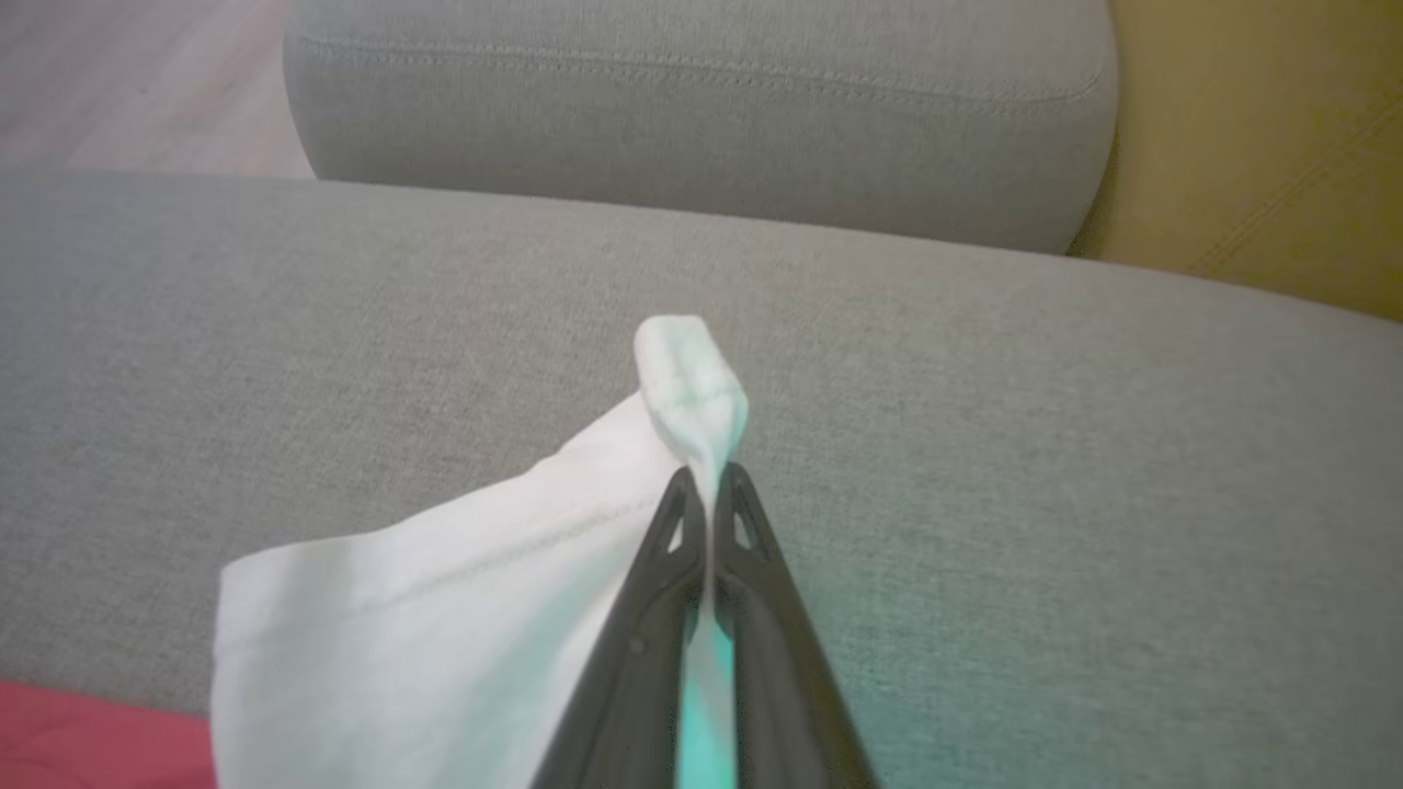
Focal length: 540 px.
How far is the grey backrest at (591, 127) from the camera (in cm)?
35.1
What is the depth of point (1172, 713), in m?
0.12
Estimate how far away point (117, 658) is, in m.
0.13
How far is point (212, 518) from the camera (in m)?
0.15
